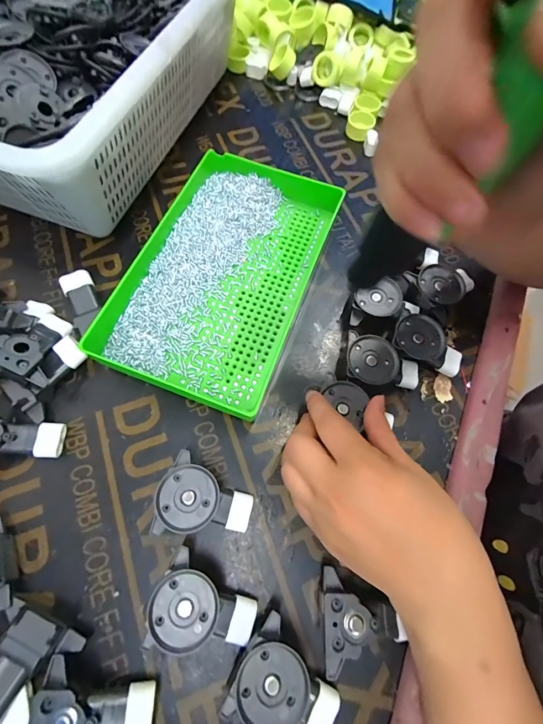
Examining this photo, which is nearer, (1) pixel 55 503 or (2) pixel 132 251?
(1) pixel 55 503

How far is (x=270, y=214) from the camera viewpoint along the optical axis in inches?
13.16

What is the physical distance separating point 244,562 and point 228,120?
1.588ft

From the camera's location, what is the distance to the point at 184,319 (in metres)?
0.289

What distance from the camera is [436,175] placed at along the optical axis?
0.364 ft

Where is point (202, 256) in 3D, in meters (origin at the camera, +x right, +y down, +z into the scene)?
(-0.065, -0.100, 0.308)

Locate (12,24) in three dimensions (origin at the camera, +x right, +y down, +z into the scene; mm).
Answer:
(-241, -315, 304)

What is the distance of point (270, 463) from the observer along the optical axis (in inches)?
10.40

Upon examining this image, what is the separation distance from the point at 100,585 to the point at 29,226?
339 millimetres

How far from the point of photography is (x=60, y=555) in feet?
0.764

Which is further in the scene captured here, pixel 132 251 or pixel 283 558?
pixel 132 251

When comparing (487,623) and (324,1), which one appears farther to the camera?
(324,1)

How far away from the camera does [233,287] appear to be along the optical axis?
304mm

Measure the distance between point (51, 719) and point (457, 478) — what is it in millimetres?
300

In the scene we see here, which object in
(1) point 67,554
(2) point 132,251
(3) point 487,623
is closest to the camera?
(3) point 487,623

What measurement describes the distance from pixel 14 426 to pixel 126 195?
233 mm

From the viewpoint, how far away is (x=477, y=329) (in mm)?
310

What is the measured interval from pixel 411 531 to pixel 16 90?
450mm

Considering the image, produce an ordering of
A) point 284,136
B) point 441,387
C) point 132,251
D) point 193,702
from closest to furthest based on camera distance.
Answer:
point 193,702
point 441,387
point 132,251
point 284,136

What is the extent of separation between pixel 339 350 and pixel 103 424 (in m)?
0.211

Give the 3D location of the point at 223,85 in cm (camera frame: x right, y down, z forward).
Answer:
(-6.5, -37.1, 43.9)

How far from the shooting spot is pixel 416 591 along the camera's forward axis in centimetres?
16.8

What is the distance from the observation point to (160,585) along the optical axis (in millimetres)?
204
